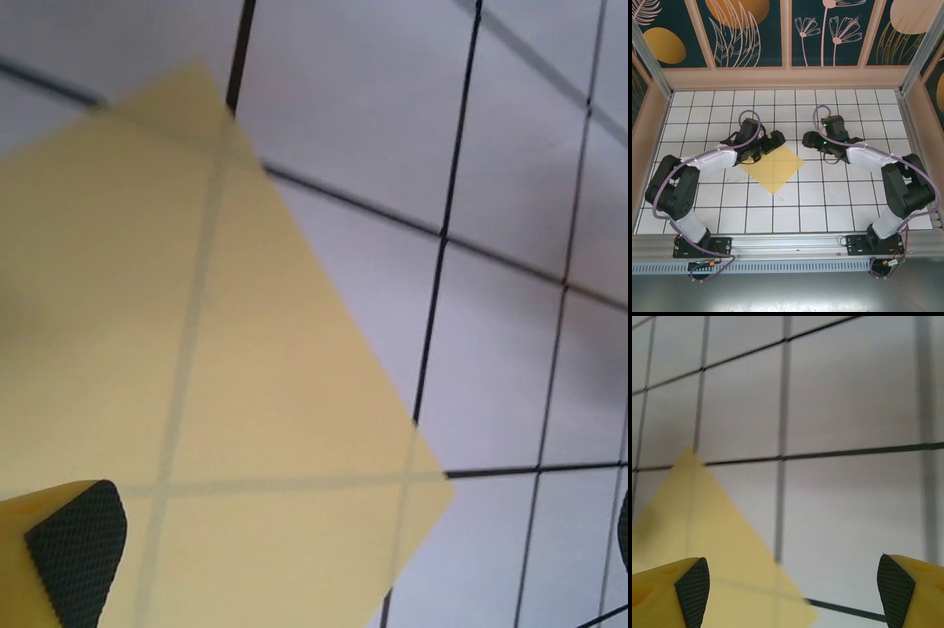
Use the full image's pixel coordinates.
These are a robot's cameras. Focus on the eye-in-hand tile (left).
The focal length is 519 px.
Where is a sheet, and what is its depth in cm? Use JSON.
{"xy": [144, 327], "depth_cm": 14.2}
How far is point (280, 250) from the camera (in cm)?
16.8
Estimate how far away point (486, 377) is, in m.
0.240
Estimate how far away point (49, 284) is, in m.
0.127
